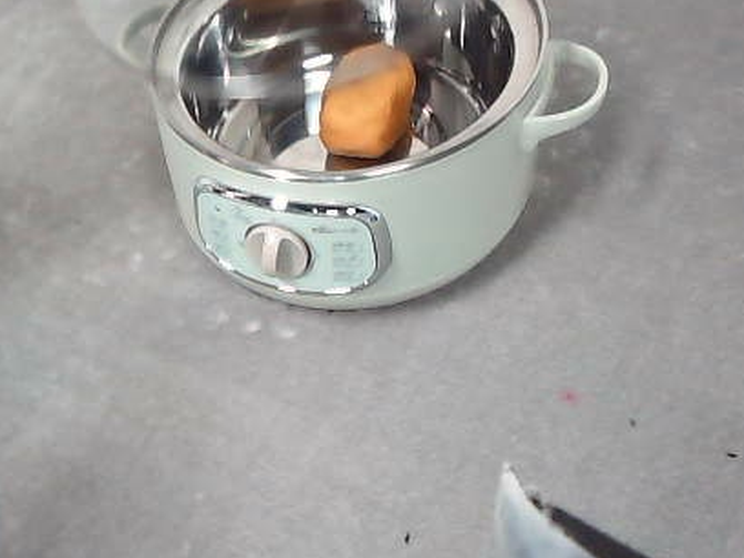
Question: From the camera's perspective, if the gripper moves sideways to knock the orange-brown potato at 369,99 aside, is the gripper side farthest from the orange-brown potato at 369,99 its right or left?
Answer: Left

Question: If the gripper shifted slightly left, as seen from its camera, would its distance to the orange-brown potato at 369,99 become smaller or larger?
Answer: Larger

